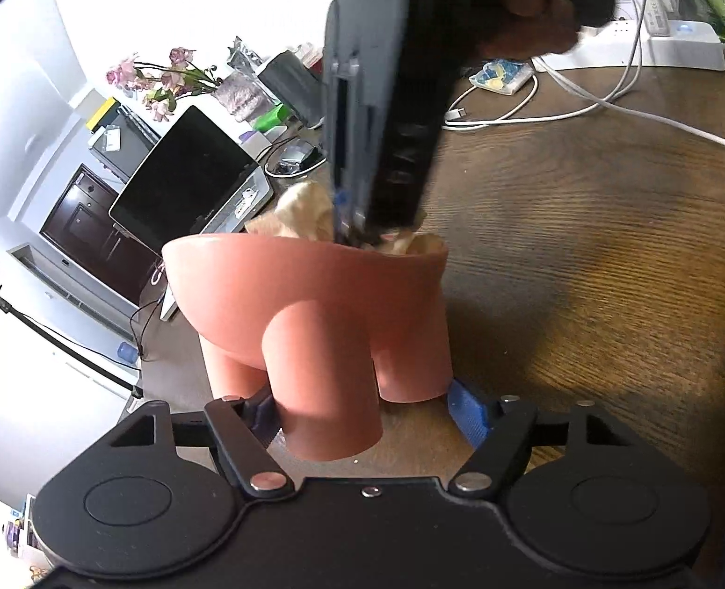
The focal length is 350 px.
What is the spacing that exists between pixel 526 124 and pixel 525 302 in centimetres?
17.3

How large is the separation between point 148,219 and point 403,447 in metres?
0.747

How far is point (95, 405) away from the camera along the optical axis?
92.47 inches

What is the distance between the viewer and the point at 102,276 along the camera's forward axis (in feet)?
8.901

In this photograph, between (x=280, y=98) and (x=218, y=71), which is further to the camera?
(x=218, y=71)

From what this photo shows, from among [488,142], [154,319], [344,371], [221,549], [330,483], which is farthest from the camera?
[154,319]

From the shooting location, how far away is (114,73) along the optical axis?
0.568m

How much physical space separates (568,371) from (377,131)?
0.128 metres

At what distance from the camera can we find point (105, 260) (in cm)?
270.4

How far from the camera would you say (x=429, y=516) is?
0.166 ft

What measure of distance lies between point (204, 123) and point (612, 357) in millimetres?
762

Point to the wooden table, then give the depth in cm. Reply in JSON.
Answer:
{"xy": [573, 249], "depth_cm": 16.4}

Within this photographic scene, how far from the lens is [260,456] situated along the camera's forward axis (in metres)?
0.069

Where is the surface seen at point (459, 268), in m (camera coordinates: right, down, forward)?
(0.061, -0.017, 0.213)

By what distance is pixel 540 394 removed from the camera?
0.139m

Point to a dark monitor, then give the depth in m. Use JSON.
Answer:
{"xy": [185, 175], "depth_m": 0.653}

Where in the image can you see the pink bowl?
[287, 287]

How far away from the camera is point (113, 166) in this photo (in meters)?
1.884

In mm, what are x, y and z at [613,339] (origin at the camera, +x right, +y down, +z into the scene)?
(113, 21, 127)
